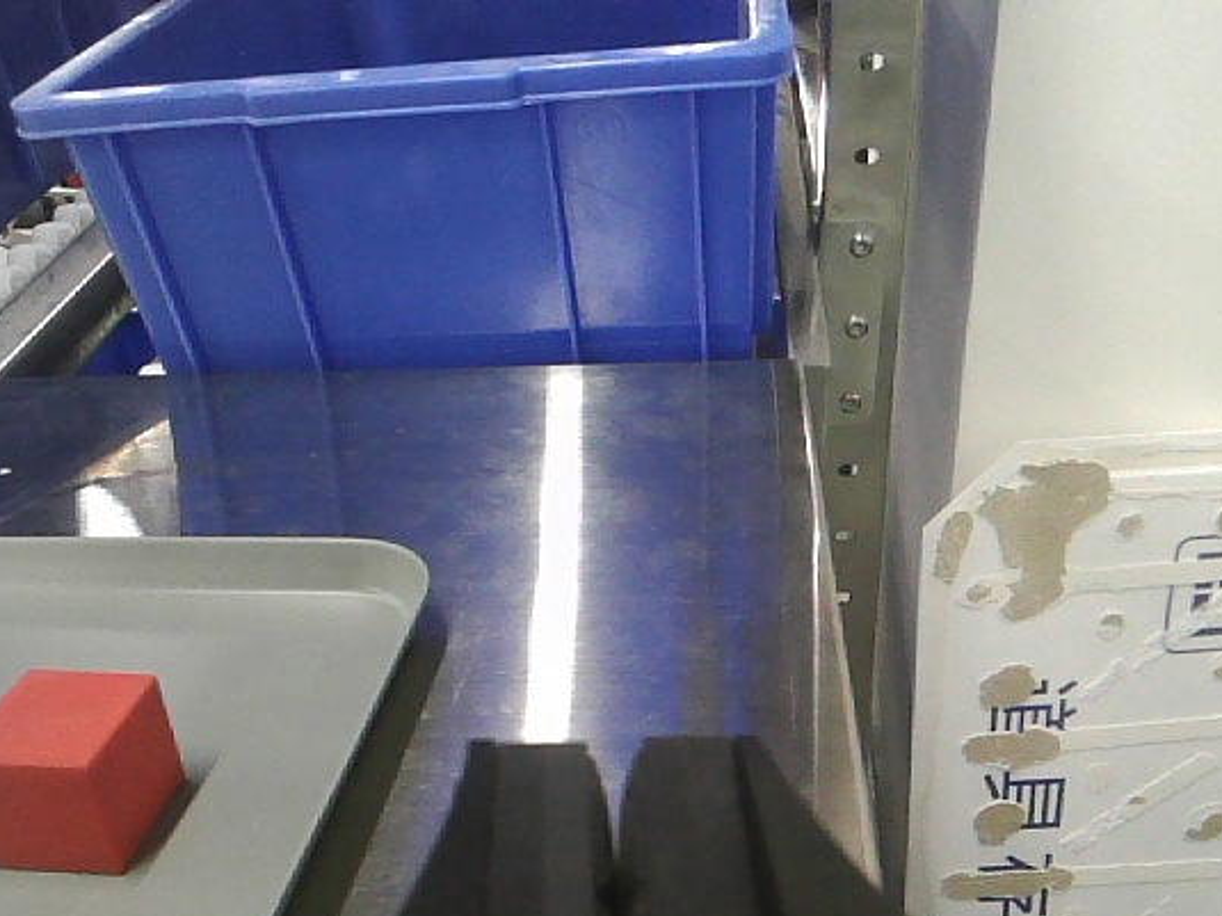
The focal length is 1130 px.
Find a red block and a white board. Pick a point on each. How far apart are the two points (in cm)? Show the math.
Red block: pixel (65, 773), depth ≈ 26.2 cm
White board: pixel (1129, 729), depth ≈ 88.2 cm
Gap in the image plane ≈ 53.3 cm
Depth gap = 88.2 − 26.2 = 62.0 cm
Straight-line distance = √(gap in the image plane² + depth gap²) = √(53.3² + 62.0²) = 81.8 cm
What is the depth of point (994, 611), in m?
0.835
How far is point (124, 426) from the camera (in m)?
0.536
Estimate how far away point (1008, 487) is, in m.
0.790
